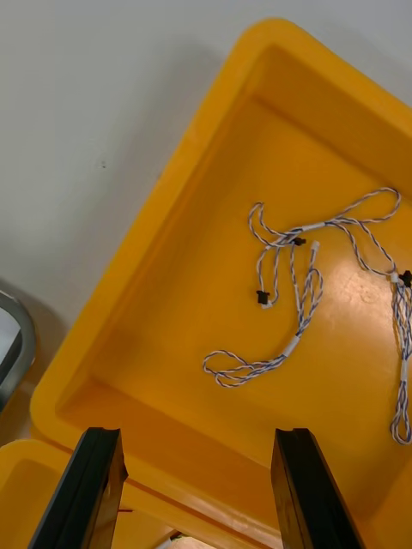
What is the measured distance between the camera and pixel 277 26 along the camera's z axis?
0.202 metres

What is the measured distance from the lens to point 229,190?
0.277 m

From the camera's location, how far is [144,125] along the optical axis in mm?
270

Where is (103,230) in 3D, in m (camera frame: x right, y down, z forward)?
(-0.078, -0.036, 0.278)

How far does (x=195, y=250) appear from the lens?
0.281m

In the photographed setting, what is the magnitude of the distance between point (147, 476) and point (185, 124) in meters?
0.265

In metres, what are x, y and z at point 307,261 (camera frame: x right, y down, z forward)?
(0.092, -0.011, 0.286)

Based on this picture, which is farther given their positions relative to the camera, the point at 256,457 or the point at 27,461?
the point at 256,457

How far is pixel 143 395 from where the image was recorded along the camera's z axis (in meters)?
0.292

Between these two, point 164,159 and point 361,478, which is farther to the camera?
point 361,478

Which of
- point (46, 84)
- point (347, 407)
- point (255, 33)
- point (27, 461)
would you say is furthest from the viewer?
point (347, 407)

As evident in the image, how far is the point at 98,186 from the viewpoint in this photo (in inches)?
10.76

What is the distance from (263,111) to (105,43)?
0.441ft

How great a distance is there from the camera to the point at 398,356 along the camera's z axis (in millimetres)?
300

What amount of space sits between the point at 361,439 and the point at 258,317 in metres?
0.152

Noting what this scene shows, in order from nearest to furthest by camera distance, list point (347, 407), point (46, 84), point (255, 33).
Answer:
point (255, 33) → point (46, 84) → point (347, 407)

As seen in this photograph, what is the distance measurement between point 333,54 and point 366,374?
25.2 cm

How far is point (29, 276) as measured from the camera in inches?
10.95

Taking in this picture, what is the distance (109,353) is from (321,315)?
0.184 m

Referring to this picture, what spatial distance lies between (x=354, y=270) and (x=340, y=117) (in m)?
0.125

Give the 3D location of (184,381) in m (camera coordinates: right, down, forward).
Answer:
(-0.012, 0.093, 0.293)

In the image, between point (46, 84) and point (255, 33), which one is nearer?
point (255, 33)

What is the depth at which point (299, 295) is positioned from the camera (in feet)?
0.947
